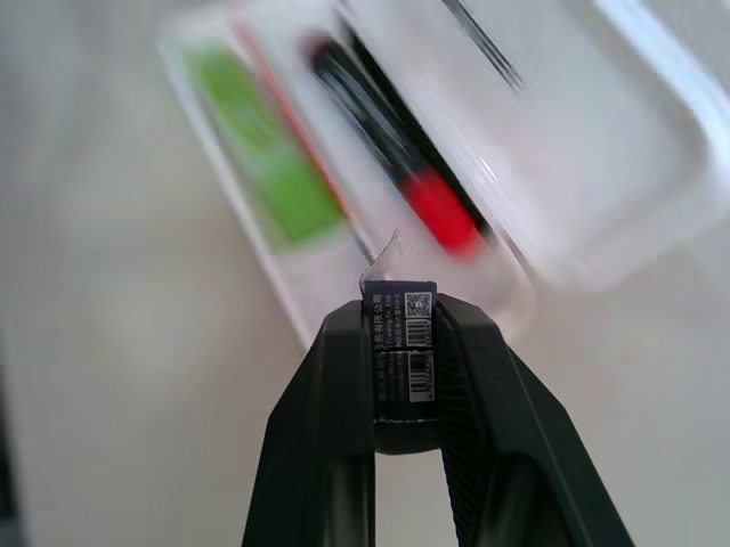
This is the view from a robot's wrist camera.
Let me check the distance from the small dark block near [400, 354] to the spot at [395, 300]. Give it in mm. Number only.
11
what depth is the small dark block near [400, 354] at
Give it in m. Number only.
0.084
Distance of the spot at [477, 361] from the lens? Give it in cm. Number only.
6.8
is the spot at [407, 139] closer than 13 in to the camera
Yep
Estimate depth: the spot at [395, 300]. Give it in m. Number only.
0.088
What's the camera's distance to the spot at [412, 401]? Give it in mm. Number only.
81
